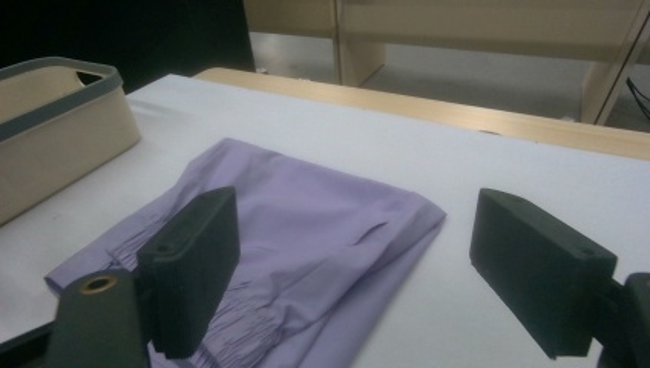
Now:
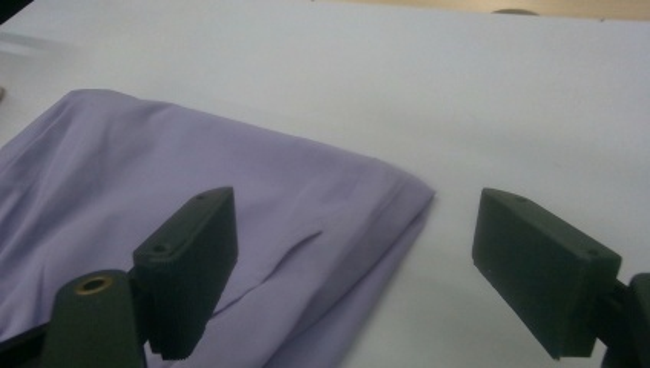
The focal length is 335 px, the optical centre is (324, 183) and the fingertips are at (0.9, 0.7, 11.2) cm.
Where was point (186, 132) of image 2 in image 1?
[292, 169]
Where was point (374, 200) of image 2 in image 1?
[415, 209]
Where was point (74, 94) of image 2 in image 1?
[226, 140]
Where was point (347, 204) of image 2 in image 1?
[398, 212]
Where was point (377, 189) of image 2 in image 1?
[416, 205]
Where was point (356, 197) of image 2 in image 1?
[404, 208]
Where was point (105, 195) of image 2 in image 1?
[248, 196]
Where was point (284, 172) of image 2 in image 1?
[357, 196]
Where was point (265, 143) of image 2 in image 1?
[346, 179]
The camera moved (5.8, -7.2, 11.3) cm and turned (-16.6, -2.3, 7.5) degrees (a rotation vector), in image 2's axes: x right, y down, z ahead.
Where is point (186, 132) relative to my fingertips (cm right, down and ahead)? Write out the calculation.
Same point in image 1: (292, 169)
Lens distortion: small
With the camera's turn undone = (292, 169) rotated by (16.6, 2.3, -7.5) degrees = (296, 72)
Parallax in x = 296 − 186 = 110 px
Pixels from centre = 296 − 324 = -28 px
Depth = (focal length × move right − pixels from centre × move ahead) / parallax = (335 × 5.8 − (-28) × 11.3) / 110 = (1943 − (-316.4)) / 110 = 2259.4 / 110 = 20.5 cm
Right of the camera = (x − centre x) × depth / focal length = (186 − 324) × 20.5 / 335 = -8.4 cm
Down from the camera = (y − centre y) × depth / focal length = (132 − 183) × 20.5 / 335 = -3.1 cm
From the fingertips = (right, down, depth) − fingertips = (-8.4, -3.1, 20.5) − (0.9, 0.7, 11.2) = (-9.3, -3.8, 9.3) cm
Between the fingers? no
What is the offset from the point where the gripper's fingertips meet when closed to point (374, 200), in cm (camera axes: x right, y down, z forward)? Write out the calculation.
Same point in image 1: (415, 209)
Lens distortion: small
With the camera's turn undone = (415, 209) rotated by (16.6, 2.3, -7.5) degrees = (428, 97)
Parallax in y = 97 − 200 = -103 px
Pixels from centre = 97 − 183 = -86 px
Depth = (focal length × move down − pixels from centre × move ahead) / parallax = (335 × (-7.2) − (-86) × 11.3) / (-103) = (-2412 − (-971.8)) / (-103) = -1440.2 / (-103) = 14.0 cm
Right of the camera = (x − centre x) × depth / focal length = (374 − 324) × 14.0 / 335 = 2.1 cm
Down from the camera = (y − centre y) × depth / focal length = (200 − 183) × 14.0 / 335 = 0.7 cm
From the fingertips = (right, down, depth) − fingertips = (2.1, 0.7, 14.0) − (0.9, 0.7, 11.2) = (1.2, 0.0, 2.8) cm
Between the fingers? no
